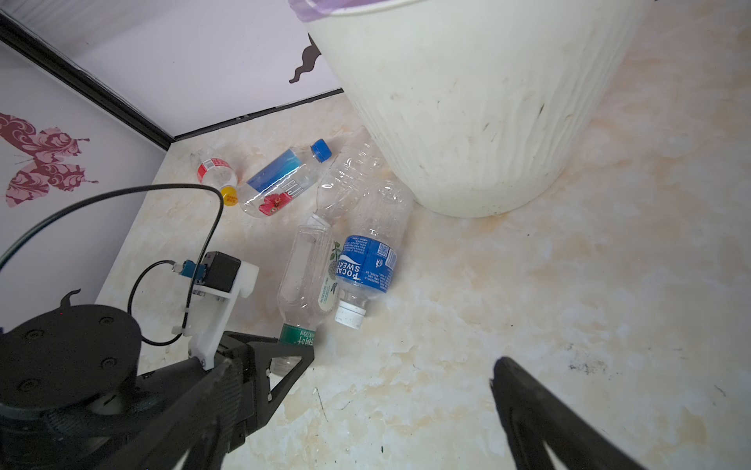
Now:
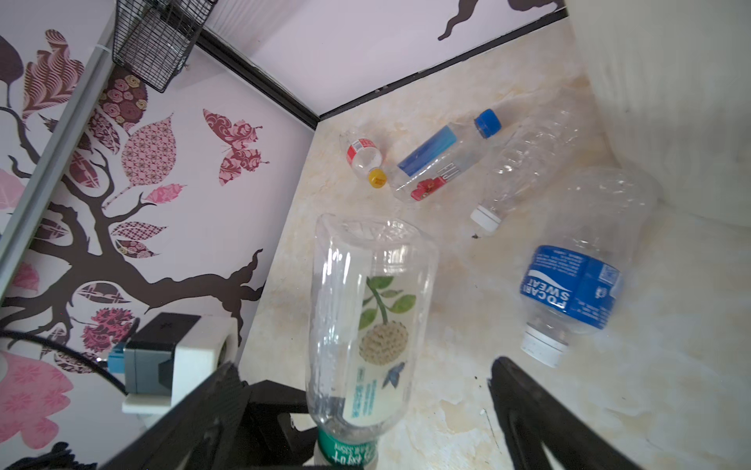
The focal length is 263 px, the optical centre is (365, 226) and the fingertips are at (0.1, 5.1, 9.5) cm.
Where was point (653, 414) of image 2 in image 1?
[416, 346]
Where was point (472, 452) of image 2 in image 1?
[305, 431]
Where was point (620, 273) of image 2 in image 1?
[391, 249]
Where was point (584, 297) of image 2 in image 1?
[369, 268]
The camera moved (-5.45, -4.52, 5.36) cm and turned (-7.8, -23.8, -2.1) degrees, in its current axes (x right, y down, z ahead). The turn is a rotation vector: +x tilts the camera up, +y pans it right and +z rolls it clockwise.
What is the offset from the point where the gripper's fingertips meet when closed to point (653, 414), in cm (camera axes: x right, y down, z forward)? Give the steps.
Same point in image 1: (416, 346)
Lens distortion: small
Without the rotation = (416, 346) rotated by (7.8, 23.8, 2.1) degrees = (536, 326)
Shift in x = 536 − 653 = -117 px
Pixels from centre = 536 − 365 = 171 px
Depth = (focal length × move right − pixels from centre × move ahead) ÷ shift = (263 × (-5.45) − 171 × 5.36) ÷ (-117) = (-1433.35 − 916.56) ÷ (-117) = -2349.91 ÷ (-117) = 20.1 cm
Right of the camera ≈ 22.0 cm
Down from the camera ≈ 13.5 cm
From the fingertips = (right, down, depth) − fingertips = (22.0, 13.5, 20.1) − (0.1, 5.1, 9.5) = (21.9, 8.4, 10.6) cm
Between the fingers? no
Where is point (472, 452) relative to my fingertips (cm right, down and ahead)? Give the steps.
Same point in image 1: (305, 431)
Lens distortion: small
Without the rotation = (305, 431) rotated by (7.8, 23.8, 2.1) degrees = (410, 377)
Shift in y = 377 − 452 = -75 px
Pixels from centre = 377 − 226 = 151 px
Depth = (focal length × move down − pixels from centre × move ahead) ÷ shift = (263 × (-4.52) − 151 × 5.36) ÷ (-75) = (-1188.76 − 809.36) ÷ (-75) = -1998.12 ÷ (-75) = 26.6 cm
Right of the camera ≈ 10.8 cm
Down from the camera ≈ 21.4 cm
From the fingertips = (right, down, depth) − fingertips = (10.8, 21.4, 26.6) − (0.1, 5.1, 9.5) = (10.7, 16.3, 17.1) cm
Between the fingers? no
